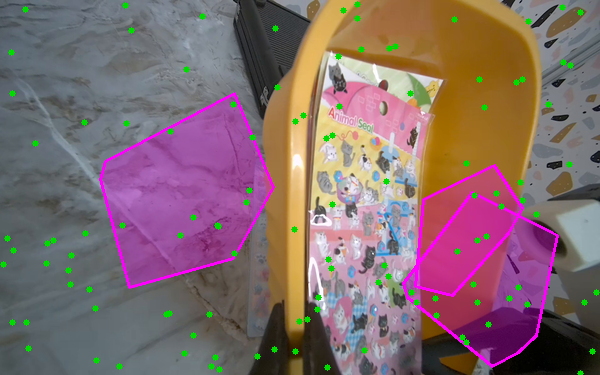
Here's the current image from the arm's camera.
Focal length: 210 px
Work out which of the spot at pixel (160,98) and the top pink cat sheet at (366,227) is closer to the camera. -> the top pink cat sheet at (366,227)
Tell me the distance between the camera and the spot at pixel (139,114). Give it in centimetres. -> 22.1 centimeters
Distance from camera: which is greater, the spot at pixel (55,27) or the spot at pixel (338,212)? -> the spot at pixel (55,27)
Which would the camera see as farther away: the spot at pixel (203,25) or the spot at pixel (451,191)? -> the spot at pixel (203,25)
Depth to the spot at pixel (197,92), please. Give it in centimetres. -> 27.1 centimeters
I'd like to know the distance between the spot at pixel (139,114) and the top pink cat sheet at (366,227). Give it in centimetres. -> 24.8 centimeters
